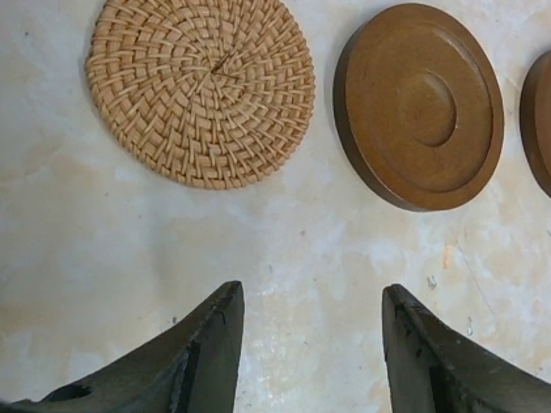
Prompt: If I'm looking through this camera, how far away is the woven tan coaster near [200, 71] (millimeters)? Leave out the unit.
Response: 219

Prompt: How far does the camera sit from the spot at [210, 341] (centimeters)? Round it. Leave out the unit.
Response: 10

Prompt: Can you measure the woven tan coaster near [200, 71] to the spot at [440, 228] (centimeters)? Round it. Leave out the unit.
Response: 15

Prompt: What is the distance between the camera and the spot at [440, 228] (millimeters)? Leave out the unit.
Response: 274

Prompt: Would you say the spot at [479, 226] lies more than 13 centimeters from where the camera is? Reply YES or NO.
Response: YES

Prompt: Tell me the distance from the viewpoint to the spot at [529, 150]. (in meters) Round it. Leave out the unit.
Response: 0.31

